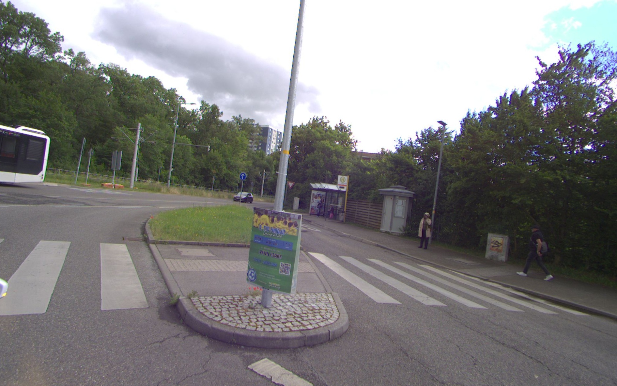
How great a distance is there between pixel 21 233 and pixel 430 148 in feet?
62.8

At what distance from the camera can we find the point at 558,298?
8.44 m

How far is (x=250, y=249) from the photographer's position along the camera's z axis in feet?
28.2

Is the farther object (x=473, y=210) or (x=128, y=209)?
(x=473, y=210)

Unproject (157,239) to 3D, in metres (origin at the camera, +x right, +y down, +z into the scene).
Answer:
(-3.59, 1.08, 7.67)

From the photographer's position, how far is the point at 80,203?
1403 cm

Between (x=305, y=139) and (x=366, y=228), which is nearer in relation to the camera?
(x=366, y=228)

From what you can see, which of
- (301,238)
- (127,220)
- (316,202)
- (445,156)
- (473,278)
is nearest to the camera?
(301,238)

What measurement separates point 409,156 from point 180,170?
6111 cm

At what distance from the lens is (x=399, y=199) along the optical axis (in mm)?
18467

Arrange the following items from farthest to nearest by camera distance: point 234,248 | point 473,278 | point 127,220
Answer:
point 127,220
point 473,278
point 234,248

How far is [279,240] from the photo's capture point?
161 inches

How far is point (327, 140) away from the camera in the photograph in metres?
35.3

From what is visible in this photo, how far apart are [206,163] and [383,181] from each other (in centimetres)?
6274

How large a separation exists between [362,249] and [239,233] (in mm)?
4782

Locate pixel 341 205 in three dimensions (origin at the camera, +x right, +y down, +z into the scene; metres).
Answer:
(2.63, 0.96, 25.30)

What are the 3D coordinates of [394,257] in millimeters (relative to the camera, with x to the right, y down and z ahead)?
(3198, 2298, 11802)

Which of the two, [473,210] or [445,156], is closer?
[473,210]

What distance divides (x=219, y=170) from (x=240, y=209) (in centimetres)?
6005

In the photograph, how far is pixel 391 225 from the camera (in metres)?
18.5

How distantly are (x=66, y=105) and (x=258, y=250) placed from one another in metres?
53.0

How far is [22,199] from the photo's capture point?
40.7 ft

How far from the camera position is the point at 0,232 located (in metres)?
6.57
